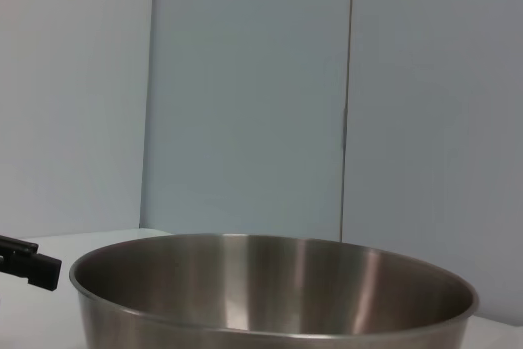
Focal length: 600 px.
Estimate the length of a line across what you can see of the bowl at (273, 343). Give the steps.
True size ≈ 19.2 cm
Edges: (81, 308), (476, 308)
Apparent size = 476 - 81 = 395 px
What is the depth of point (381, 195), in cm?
68.0
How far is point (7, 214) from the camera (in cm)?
86.9
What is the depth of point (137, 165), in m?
1.022
